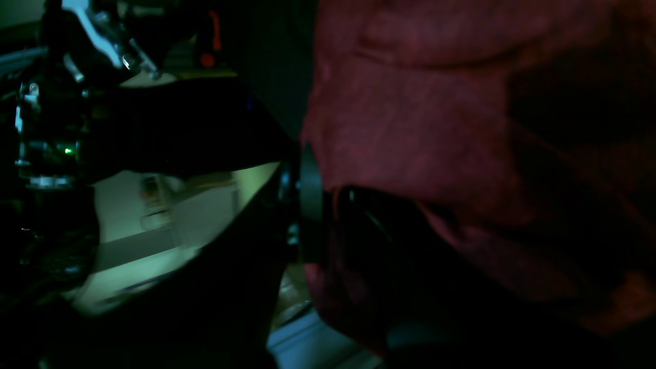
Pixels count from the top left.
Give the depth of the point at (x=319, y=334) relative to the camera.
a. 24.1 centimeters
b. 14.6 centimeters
a
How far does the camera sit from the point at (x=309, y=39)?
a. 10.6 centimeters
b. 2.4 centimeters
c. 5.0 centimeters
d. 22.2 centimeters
d
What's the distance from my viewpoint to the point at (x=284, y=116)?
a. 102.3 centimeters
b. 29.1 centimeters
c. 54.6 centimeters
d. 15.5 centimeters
b
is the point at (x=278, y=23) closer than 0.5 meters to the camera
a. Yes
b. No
a
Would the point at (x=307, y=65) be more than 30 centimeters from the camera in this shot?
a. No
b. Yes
a
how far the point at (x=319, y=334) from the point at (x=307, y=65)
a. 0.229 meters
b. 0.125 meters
a
